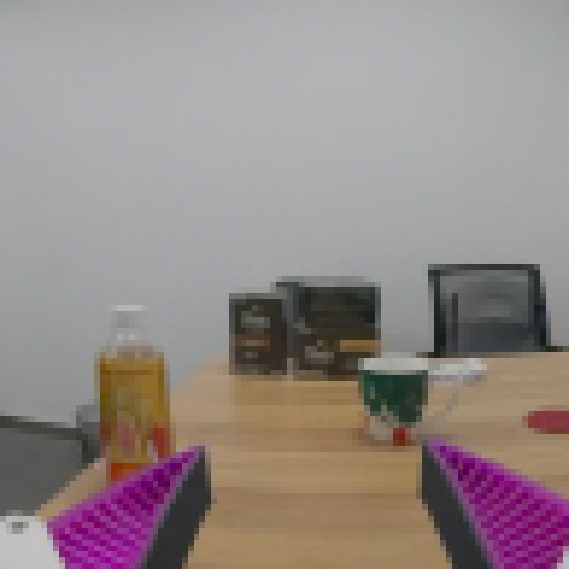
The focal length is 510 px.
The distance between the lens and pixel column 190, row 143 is two hundred eight centimetres.
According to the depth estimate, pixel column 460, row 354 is one hundred fifty-eight centimetres from the camera.
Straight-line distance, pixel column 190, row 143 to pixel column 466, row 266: one hundred twenty-two centimetres.
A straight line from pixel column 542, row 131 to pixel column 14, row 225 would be two hundred forty-five centimetres long.
